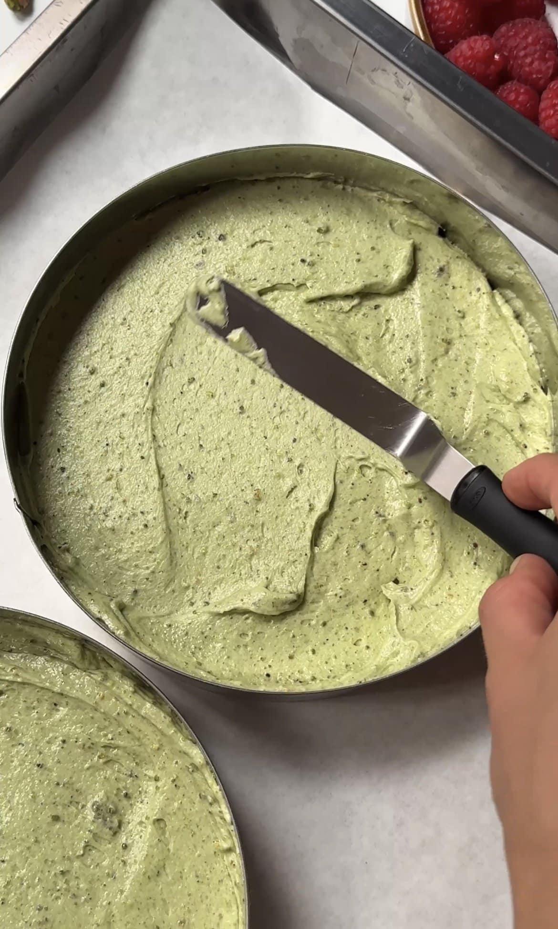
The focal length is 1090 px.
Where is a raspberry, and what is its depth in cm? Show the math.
Pixel: (480, 59)
Endpoints: (458, 44), (502, 77)
Apparent span = √((502 − 458)² + (77 − 44)²) = 55 px
True span ≈ 2.1 cm
Depth = focal length × true span ÷ apparent span = 1090 × 2.1 ÷ 55 = 41.6 cm
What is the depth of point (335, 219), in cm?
39.4
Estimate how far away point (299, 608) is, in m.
0.376
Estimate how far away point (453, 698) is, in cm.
39.0
